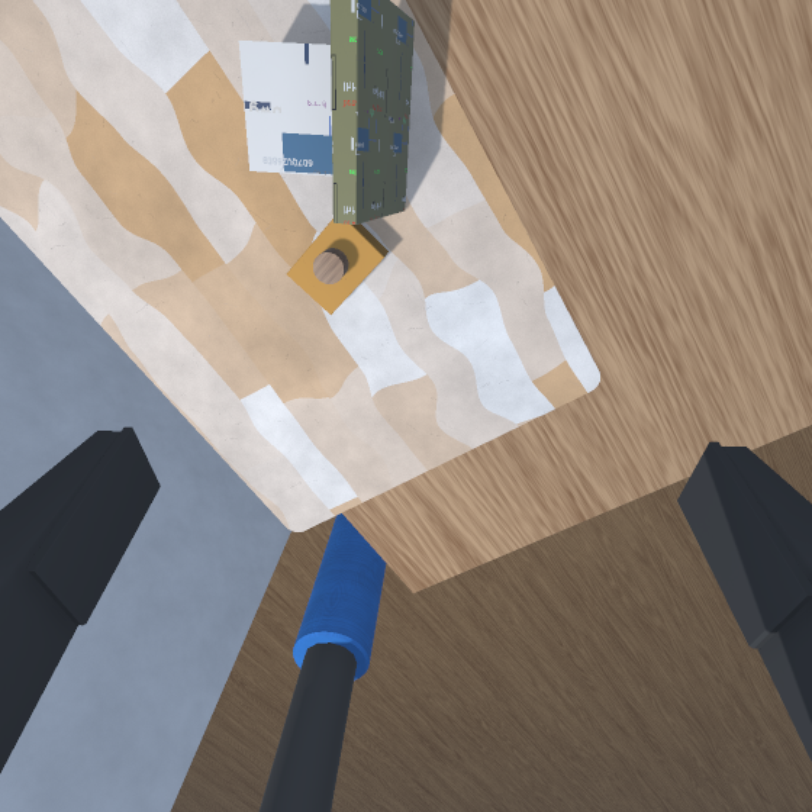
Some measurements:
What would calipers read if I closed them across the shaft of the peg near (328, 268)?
0.9 in

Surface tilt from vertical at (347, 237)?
90°

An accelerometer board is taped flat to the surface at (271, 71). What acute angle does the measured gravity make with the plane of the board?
90°

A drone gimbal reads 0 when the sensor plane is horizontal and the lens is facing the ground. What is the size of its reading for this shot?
28°

